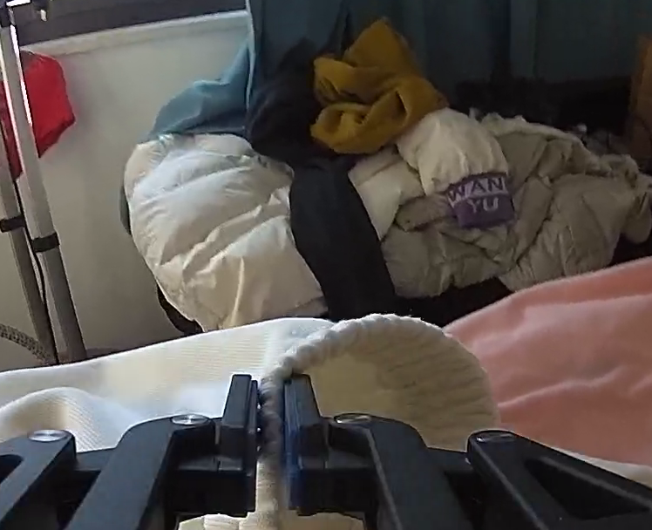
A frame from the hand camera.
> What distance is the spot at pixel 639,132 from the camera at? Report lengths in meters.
1.435 meters
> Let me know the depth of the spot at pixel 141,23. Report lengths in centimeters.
137.6 centimeters
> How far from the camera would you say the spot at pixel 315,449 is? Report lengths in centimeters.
10.2 centimeters
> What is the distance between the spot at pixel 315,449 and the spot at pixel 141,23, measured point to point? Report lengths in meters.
1.461 meters
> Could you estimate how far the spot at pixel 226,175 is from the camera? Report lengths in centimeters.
102.0 centimeters
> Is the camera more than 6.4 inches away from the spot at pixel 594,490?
no
